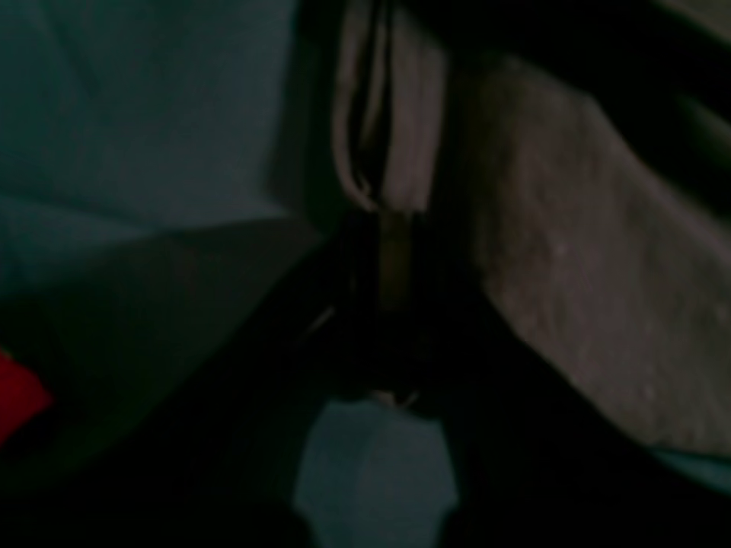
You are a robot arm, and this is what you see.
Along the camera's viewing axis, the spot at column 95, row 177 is 4.4 inches out.
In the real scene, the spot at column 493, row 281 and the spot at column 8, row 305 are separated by 5.1 inches, point to point.
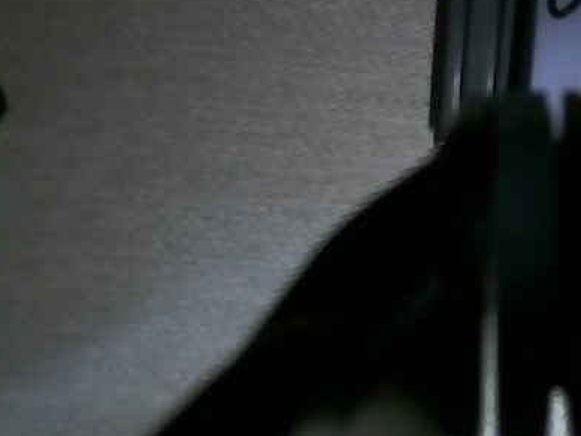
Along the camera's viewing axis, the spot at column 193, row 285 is 35.0 inches out.
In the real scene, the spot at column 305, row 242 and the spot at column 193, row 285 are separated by 4.9 inches, point to point.
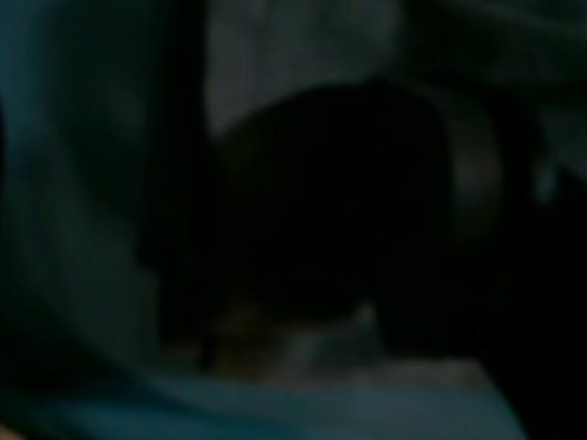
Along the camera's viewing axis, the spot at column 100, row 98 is 5.1 inches out.
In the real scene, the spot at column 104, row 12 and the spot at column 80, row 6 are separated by 0.2 inches, point to point.
